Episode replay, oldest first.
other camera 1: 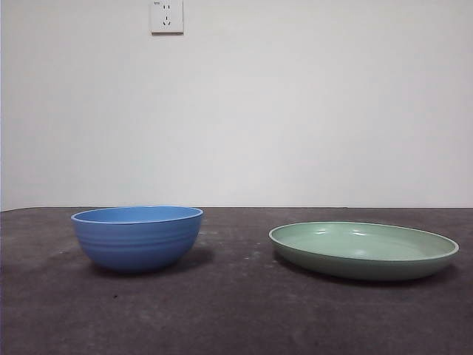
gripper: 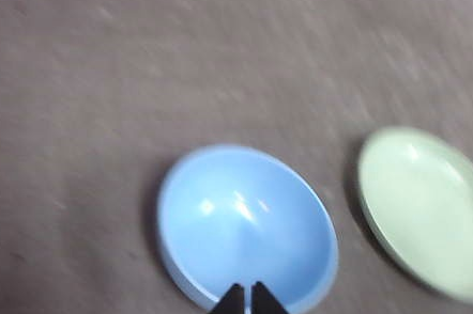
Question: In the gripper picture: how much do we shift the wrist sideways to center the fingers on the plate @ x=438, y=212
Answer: Close to 202 mm right.

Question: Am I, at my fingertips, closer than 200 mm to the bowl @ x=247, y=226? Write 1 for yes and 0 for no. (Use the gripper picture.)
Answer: 0

